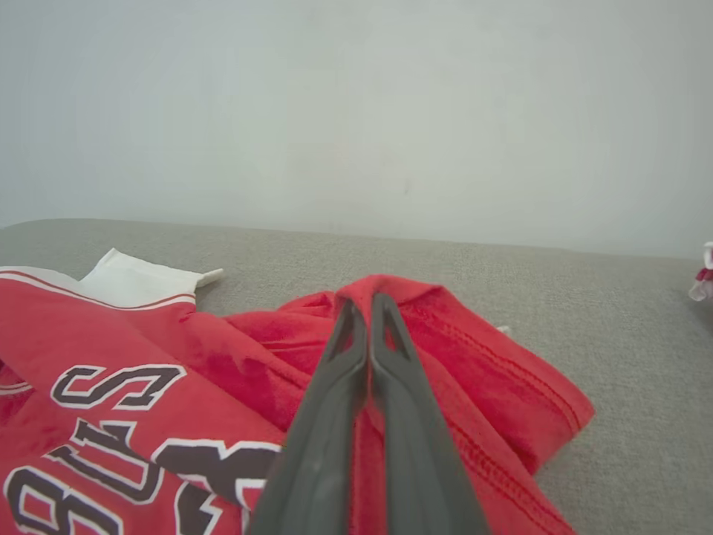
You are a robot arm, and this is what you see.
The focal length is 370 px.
Q1. How far off is point <24, 133> from whoever took this picture?
Options: 134.0 cm | 66.3 cm
A1. 66.3 cm

Q2. Can you estimate how far point <194, 200> is from point <313, 140>?
Options: 16.1 cm | 10.7 cm | 24.1 cm
A2. 24.1 cm

Q3. Which object, point <271, 284> or point <313, 140>, has more distance to the camera?
Options: point <271, 284> | point <313, 140>
A3. point <313, 140>

